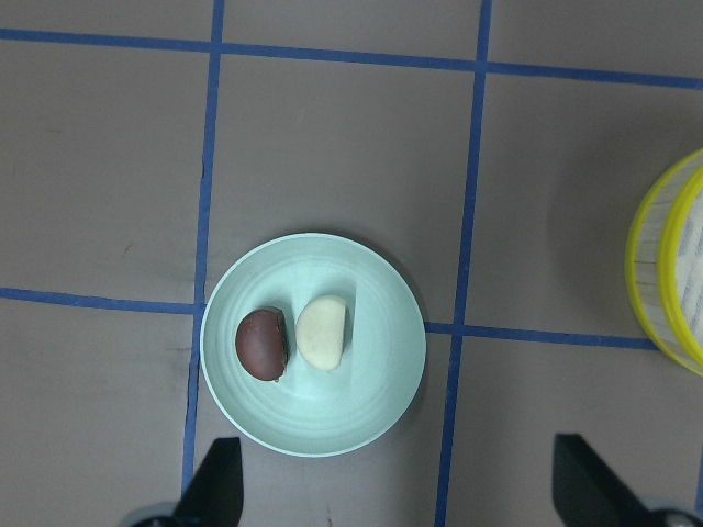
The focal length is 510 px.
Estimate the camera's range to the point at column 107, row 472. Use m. ~0.485 metres
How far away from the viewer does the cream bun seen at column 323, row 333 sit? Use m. ~0.430 metres
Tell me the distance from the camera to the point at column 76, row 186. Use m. ~0.472 metres
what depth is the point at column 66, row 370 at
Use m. ~0.481 metres
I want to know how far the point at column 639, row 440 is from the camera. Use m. ~0.474 metres
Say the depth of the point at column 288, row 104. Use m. ~0.465 metres
